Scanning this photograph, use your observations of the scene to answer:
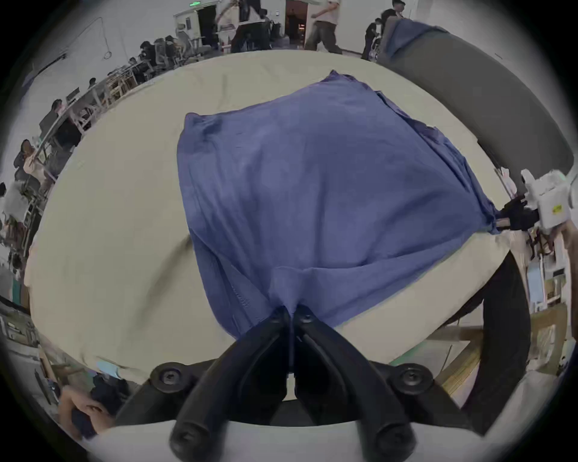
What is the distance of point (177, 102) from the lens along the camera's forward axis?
1.117 ft

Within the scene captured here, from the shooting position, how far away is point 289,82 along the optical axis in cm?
37.7
